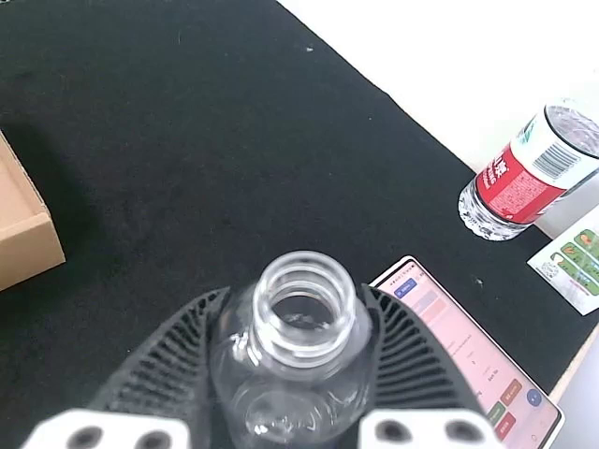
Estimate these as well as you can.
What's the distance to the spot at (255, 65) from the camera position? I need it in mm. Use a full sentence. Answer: The spot at (255, 65) sits 461 millimetres from the camera.
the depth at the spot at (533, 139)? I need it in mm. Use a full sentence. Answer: The range from the camera to the spot at (533, 139) is 365 millimetres.
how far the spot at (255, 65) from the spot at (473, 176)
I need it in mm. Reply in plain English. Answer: Straight-line distance, the spot at (255, 65) to the spot at (473, 176): 262 millimetres.
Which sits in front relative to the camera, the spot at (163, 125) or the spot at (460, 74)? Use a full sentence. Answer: For the spot at (163, 125) versus the spot at (460, 74), closer to the camera is the spot at (163, 125).
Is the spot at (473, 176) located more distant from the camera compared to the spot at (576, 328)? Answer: yes
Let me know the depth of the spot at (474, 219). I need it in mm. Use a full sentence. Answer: The spot at (474, 219) appears at a camera distance of 433 millimetres.
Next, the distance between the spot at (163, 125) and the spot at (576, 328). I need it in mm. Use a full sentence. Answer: Measured point to point, the spot at (163, 125) and the spot at (576, 328) are 425 millimetres apart.
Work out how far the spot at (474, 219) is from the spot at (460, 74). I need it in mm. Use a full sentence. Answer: distance from the spot at (474, 219) to the spot at (460, 74) is roughly 170 millimetres
